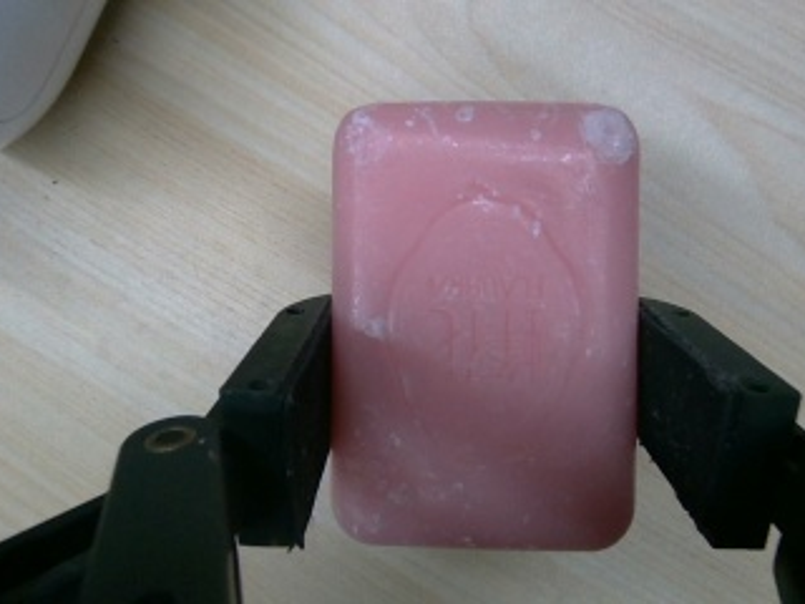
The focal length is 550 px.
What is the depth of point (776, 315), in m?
0.143
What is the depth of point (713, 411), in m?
0.072
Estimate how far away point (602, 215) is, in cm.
8.5
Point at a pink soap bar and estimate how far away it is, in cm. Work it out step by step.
Position in the image: (484, 288)
Opposite edges: (485, 104), (485, 547)
Apparent span = 547 - 104 = 443 px
True span ~ 7.1 cm
Distance from the camera = focal length * true span / apparent span = 550 * 7.1 / 443 = 8.8 cm
